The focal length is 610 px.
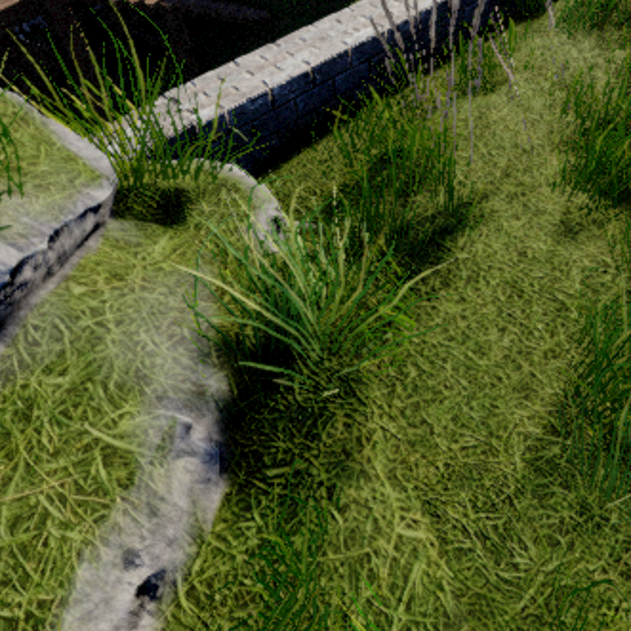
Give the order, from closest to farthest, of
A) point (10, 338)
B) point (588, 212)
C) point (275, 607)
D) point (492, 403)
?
point (275, 607) → point (10, 338) → point (492, 403) → point (588, 212)

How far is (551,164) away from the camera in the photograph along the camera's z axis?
3354 mm

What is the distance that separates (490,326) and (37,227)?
1.89 m

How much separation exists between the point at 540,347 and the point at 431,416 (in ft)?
1.90

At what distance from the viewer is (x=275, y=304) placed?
266 centimetres

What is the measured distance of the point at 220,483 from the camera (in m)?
2.37

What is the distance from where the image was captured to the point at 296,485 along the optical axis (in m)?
2.36

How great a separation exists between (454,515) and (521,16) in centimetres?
482

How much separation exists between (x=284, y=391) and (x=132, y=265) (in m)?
0.84

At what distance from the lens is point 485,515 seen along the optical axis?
2282 millimetres

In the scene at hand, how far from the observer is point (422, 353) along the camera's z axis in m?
2.70

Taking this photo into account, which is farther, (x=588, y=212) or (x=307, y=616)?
(x=588, y=212)

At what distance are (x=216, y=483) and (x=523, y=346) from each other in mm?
1367

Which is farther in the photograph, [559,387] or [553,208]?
[553,208]

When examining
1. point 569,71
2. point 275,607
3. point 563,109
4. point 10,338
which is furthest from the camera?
point 569,71

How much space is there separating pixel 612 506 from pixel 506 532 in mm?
401

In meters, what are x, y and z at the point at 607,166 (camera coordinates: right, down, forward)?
(1.51, -0.77, 2.94)

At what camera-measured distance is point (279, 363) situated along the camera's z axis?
2660 millimetres

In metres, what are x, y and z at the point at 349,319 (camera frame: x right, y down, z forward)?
(0.17, 0.00, 2.78)

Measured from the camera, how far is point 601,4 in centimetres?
427

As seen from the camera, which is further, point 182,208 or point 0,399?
point 182,208

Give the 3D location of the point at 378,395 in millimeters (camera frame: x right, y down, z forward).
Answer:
(272, 312, 2593)

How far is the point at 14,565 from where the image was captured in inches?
76.3
